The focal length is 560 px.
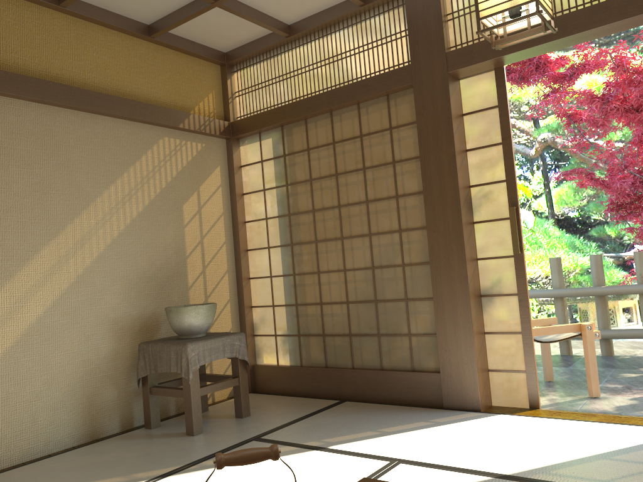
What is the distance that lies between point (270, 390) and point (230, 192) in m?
1.75

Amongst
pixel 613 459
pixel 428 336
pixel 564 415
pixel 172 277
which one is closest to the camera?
pixel 613 459

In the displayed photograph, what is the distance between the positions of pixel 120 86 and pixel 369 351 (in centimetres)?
270

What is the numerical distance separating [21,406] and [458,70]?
3456 millimetres

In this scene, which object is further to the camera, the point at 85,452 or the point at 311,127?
the point at 311,127

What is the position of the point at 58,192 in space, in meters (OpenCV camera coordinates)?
(-1.73, -0.32, 3.67)

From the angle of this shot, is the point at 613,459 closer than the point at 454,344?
Yes

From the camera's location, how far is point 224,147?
493 centimetres

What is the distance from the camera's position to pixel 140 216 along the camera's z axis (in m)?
4.16

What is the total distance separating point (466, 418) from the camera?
3.44 meters

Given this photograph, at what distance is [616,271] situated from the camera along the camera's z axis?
8710 mm

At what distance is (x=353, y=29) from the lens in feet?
14.0

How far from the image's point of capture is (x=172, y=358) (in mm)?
3639

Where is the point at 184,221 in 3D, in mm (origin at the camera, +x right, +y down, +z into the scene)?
(-1105, -154, 4484)

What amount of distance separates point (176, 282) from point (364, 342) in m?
1.54

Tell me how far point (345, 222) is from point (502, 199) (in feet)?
3.93

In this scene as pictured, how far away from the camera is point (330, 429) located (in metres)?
3.44

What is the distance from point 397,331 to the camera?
403 cm

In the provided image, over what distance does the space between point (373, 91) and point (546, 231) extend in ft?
20.1

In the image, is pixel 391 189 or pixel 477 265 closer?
pixel 477 265

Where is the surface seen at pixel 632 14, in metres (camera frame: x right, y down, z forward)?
(1.70, -1.25, 3.06)

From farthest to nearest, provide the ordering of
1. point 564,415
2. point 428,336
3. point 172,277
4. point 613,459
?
1. point 172,277
2. point 428,336
3. point 564,415
4. point 613,459

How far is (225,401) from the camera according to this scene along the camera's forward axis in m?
4.47
